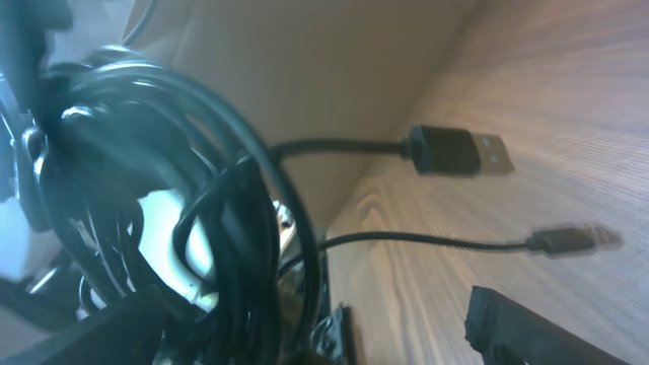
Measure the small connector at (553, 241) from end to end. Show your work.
Actual size ~ 5.1 cm
Edge pixels: (528, 245), (590, 237)
Apparent size = sqrt((590 - 528)**2 + (245 - 237)**2) = 63 px
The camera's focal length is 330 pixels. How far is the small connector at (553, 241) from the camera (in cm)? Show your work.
Depth = focal length * actual size / apparent size = 330 * 5.1 / 63 = 26.7 cm
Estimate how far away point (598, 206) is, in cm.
26.3
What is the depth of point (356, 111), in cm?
86.4
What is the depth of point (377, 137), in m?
0.886
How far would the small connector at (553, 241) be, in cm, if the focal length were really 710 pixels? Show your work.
Depth = focal length * actual size / apparent size = 710 * 5.1 / 63 = 57.5 cm
